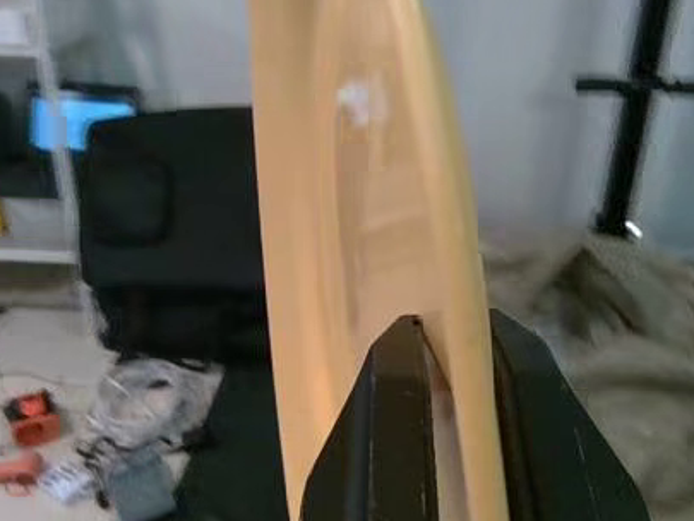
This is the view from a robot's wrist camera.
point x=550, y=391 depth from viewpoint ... 8 centimeters
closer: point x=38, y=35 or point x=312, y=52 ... point x=312, y=52
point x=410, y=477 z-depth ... 7 centimeters
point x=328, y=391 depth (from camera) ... 20 centimeters
